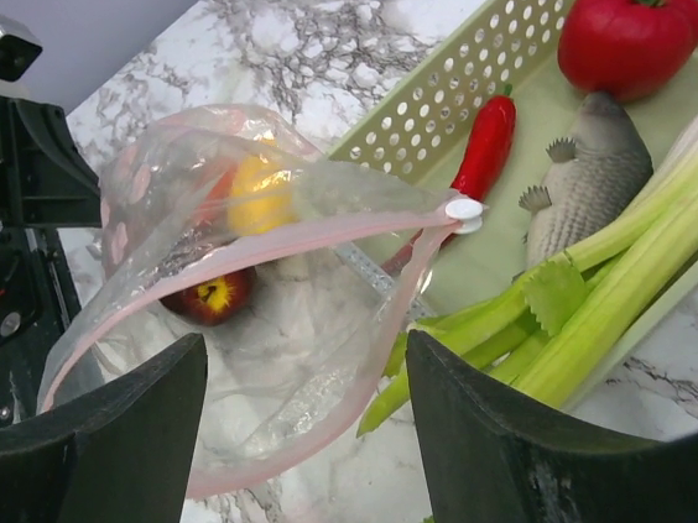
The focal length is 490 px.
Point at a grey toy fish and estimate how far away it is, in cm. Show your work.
Location: (600, 170)
Endpoints: (525, 261), (630, 120)
Size in pixels = √((630 − 525)² + (261 − 120)²) = 176 px
Actual size ≈ 10.9 cm
Depth = focal length × actual size ÷ size in pixels = 490 × 10.9 ÷ 176 = 30.3 cm
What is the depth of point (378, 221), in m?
0.196
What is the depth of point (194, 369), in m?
0.133
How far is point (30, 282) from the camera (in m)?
0.534
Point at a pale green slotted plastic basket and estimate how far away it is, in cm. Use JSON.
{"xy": [411, 139], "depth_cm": 35.1}
